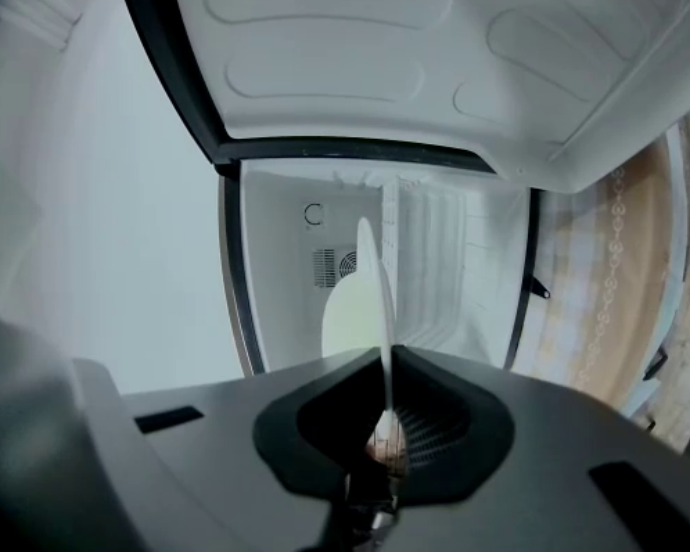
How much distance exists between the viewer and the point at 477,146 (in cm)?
14.2

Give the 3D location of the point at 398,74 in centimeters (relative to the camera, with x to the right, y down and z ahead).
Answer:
(2.9, -13.2, 9.7)

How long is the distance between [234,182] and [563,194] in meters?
0.454

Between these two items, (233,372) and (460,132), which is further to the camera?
(233,372)

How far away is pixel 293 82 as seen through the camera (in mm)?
108

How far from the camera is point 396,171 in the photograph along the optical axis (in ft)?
0.761

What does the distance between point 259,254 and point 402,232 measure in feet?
0.981

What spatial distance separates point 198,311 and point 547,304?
0.822 m

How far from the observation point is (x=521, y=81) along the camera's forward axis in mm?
76

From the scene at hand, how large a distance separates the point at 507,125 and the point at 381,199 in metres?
0.304

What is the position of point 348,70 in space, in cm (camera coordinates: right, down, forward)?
(-0.4, -13.1, 9.8)

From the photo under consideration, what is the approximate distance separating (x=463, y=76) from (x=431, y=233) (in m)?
0.379

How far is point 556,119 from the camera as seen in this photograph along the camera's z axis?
0.099 m

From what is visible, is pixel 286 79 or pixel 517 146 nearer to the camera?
pixel 286 79

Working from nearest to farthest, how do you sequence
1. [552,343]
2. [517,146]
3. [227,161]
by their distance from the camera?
[517,146] → [227,161] → [552,343]

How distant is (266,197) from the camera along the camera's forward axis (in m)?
0.275

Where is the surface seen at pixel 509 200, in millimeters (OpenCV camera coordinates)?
(272, -122, 268)

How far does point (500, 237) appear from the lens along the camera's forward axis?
303 mm

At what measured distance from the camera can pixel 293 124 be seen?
143 mm

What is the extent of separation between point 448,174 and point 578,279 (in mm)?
251

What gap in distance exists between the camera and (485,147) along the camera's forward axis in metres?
0.140

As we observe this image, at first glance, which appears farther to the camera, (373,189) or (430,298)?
(430,298)

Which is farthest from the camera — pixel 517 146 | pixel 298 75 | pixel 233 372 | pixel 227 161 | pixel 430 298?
pixel 233 372
